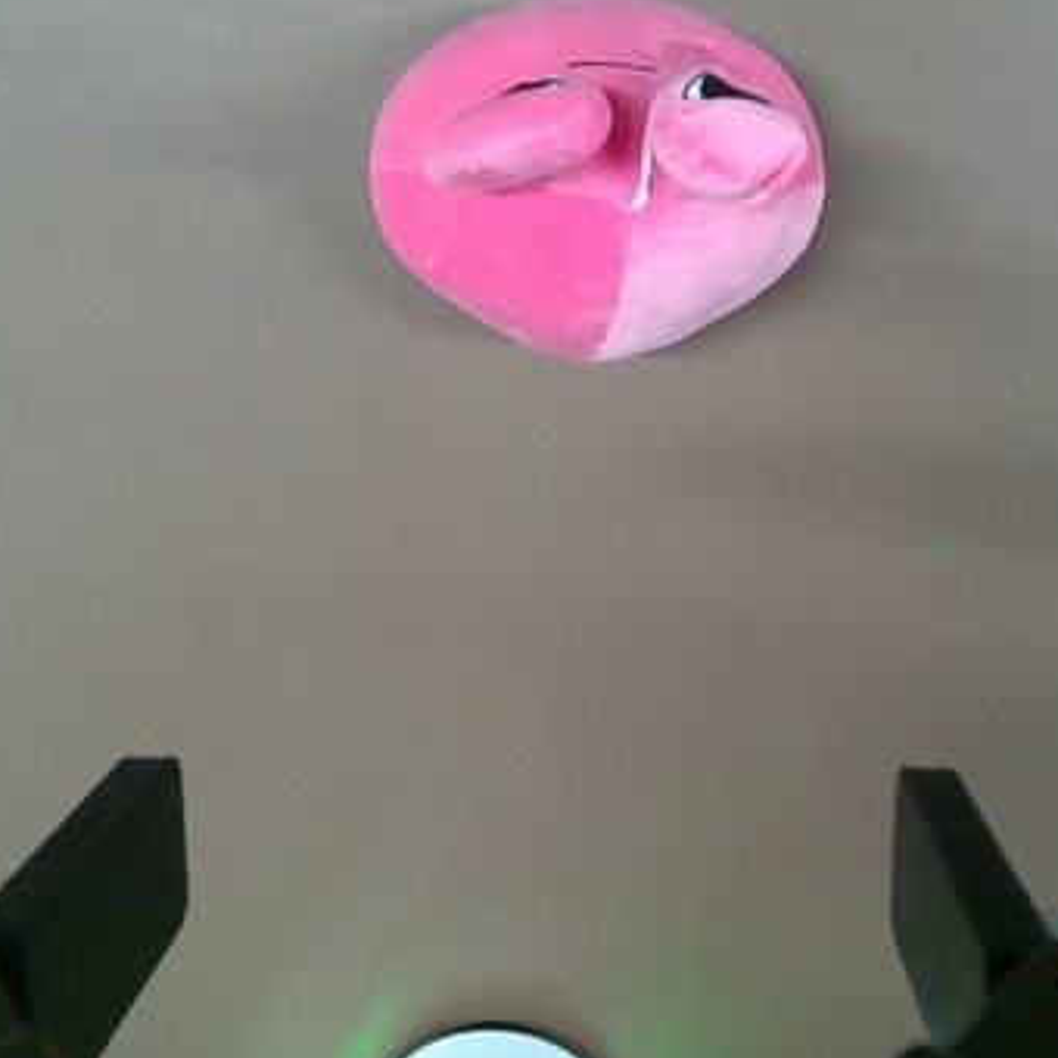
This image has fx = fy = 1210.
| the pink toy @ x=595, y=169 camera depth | 42.2 centimeters |
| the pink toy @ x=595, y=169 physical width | 16.8 centimeters |
